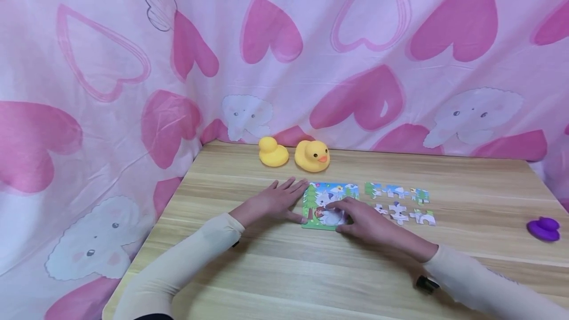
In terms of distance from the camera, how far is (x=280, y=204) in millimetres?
475

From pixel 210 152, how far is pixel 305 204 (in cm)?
39.6

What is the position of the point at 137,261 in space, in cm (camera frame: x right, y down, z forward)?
(-34.4, 26.7, 48.6)

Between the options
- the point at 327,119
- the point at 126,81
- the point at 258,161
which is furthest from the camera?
the point at 258,161

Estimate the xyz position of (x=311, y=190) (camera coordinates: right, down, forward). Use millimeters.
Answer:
(79, 97, 583)

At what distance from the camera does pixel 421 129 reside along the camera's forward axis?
1.913ft

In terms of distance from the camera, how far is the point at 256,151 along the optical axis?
790mm

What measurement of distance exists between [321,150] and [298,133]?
118 mm

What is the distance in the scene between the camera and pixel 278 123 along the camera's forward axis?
65.7 cm

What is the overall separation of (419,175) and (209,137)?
68.6cm

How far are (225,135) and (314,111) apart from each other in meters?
0.326

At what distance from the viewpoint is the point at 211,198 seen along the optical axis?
59.5cm

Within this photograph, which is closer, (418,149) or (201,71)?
(201,71)

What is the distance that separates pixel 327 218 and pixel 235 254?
0.237m

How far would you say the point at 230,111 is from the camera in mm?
640

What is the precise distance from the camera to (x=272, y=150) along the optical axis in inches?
24.96

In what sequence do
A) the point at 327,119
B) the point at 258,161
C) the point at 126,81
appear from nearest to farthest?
1. the point at 126,81
2. the point at 327,119
3. the point at 258,161

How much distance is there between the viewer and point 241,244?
0.490m

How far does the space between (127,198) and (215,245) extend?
24.3 cm

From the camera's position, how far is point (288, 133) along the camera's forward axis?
2.141ft

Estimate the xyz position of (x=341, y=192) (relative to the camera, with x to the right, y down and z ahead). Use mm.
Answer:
(158, 101, 570)

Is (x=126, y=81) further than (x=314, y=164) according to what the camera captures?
No

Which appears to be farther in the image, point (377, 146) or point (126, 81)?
point (377, 146)
